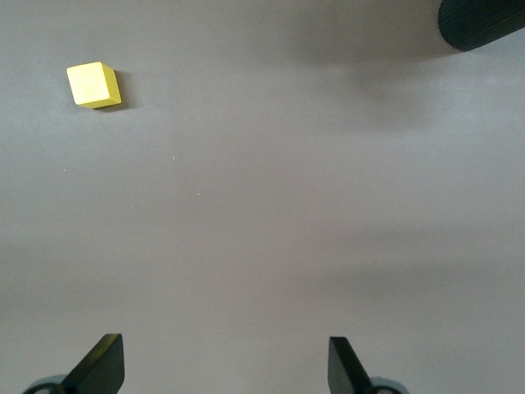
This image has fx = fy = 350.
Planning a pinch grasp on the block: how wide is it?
About 6.1 cm.

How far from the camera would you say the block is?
About 47.1 cm.

